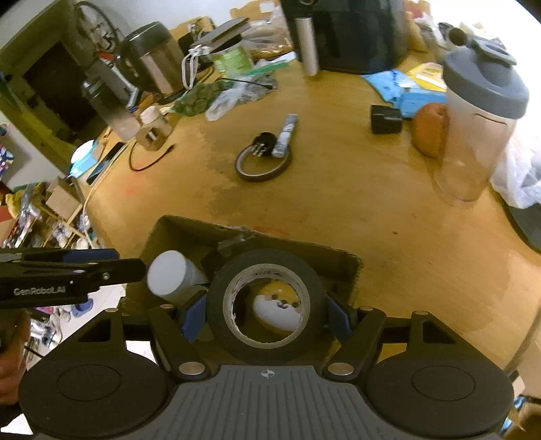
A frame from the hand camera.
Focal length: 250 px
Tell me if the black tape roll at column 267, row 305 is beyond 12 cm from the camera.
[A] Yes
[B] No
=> [A] Yes
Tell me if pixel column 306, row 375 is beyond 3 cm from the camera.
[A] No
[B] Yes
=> [B] Yes
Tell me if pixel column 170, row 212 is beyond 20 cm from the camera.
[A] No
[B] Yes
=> [B] Yes
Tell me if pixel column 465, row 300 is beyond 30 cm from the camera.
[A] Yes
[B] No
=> [B] No
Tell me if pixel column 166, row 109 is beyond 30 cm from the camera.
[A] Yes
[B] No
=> [A] Yes
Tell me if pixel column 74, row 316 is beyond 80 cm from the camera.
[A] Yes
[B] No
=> [A] Yes
